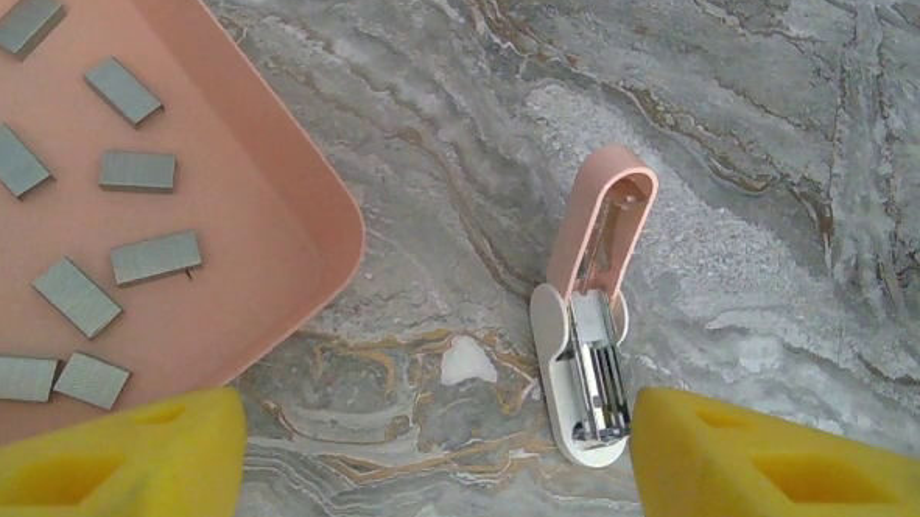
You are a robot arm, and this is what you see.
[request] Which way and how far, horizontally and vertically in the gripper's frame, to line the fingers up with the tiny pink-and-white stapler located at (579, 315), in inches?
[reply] 2.0 right, then 2.5 down
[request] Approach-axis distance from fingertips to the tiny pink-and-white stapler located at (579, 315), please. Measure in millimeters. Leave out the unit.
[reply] 111
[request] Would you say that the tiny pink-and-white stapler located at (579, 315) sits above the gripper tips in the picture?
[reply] yes
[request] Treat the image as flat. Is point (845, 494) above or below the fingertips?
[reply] below
